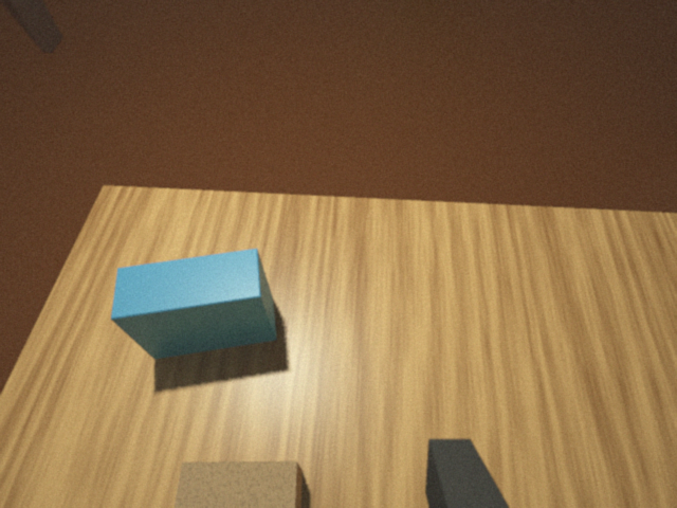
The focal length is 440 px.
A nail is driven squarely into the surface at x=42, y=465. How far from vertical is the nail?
0°

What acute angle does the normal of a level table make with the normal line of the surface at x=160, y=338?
90°

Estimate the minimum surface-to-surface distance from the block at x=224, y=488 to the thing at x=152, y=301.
3.6 inches

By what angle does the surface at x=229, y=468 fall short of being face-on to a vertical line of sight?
1°

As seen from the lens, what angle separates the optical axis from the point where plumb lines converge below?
33°

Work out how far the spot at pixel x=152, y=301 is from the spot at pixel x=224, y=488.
5.3 inches

